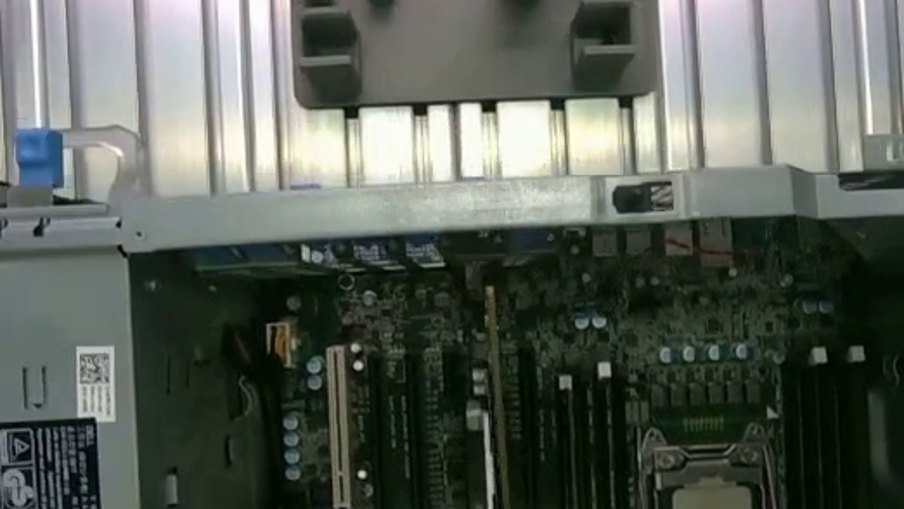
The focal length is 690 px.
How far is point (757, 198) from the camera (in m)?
0.225
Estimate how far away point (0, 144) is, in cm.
39.2
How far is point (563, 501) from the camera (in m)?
0.372
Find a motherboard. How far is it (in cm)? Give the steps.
Pixel: (650, 341)
Edge pixels: (283, 421), (790, 418)
Apparent span = √((790 - 283)² + (421 - 418)²) = 507 px
True span ≈ 27.6 cm
Depth = focal length · true span / apparent span = 690 · 27.6 / 507 = 37.6 cm
